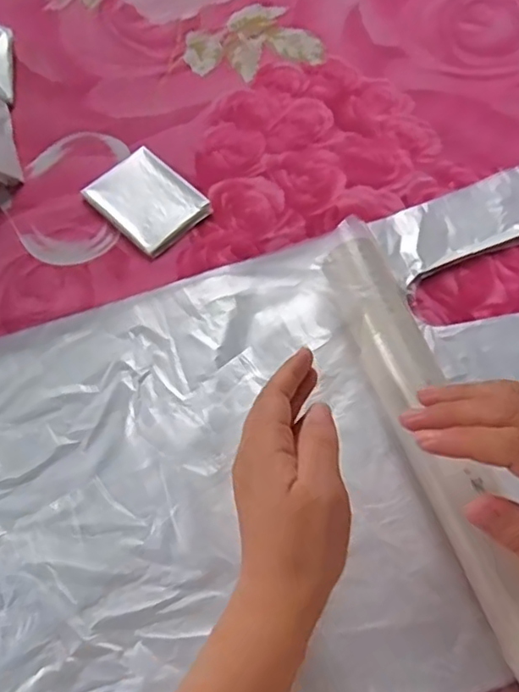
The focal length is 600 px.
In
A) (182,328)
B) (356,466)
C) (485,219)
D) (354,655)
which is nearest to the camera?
(354,655)

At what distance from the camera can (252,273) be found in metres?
0.44

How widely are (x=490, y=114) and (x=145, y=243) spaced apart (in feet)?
0.98

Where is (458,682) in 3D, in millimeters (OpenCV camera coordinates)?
(108, 183, 322)

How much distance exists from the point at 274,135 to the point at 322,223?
0.10 metres

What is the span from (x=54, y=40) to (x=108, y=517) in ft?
1.44

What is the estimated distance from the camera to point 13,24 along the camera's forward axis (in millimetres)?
563

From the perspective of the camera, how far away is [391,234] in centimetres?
45.3

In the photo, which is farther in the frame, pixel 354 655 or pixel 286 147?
pixel 286 147

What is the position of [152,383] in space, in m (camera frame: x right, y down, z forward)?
(-0.072, 0.025, 0.401)

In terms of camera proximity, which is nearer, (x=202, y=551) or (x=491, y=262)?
(x=202, y=551)

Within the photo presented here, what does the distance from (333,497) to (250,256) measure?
227 mm

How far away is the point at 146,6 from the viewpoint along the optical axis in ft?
1.87

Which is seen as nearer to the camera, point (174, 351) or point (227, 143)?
point (174, 351)

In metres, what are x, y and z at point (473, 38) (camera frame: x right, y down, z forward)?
(0.186, -0.266, 0.543)

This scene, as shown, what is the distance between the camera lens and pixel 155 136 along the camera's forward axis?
501 millimetres

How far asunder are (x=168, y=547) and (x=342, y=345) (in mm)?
170

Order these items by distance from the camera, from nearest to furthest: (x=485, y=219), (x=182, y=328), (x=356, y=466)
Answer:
(x=356, y=466), (x=182, y=328), (x=485, y=219)

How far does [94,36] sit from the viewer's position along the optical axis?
55.1 centimetres

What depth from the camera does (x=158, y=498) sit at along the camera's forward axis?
366 mm

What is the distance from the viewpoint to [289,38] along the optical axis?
1.812 feet

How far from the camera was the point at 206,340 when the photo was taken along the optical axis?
1.356 feet

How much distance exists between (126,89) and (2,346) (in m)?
0.25
